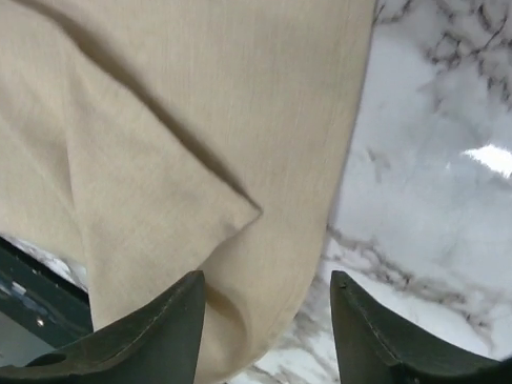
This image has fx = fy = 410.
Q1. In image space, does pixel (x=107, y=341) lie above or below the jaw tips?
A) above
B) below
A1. B

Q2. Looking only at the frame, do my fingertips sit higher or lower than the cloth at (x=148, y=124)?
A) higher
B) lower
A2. B

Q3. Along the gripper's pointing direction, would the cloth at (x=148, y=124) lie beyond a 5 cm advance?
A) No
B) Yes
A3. B

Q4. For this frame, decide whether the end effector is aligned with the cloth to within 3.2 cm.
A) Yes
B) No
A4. B

